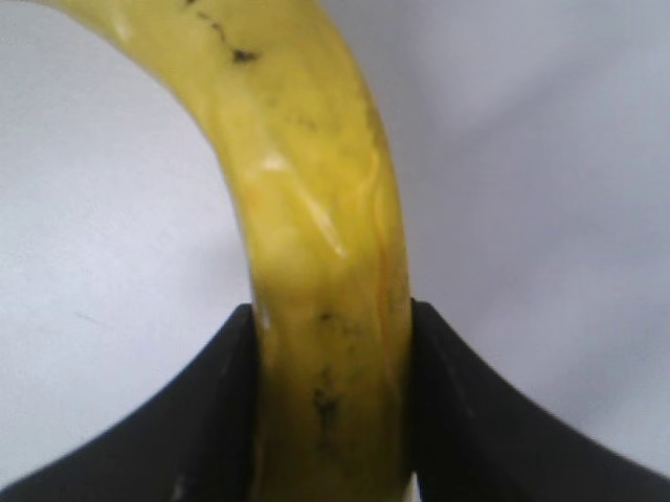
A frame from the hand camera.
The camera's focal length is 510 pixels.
Camera distance of the spot at pixel (629, 153)?
A) 16 cm
B) 6 cm
C) 4 cm
D) 10 cm
A) 16 cm
Compute the depth of the spot at pixel (260, 95) in camera coordinates.
A) 69 cm
B) 8 cm
C) 34 cm
D) 17 cm
B) 8 cm
Can you tell if the spot at pixel (81, 104) is more than 21 cm away from the camera?
A) Yes
B) No
B) No
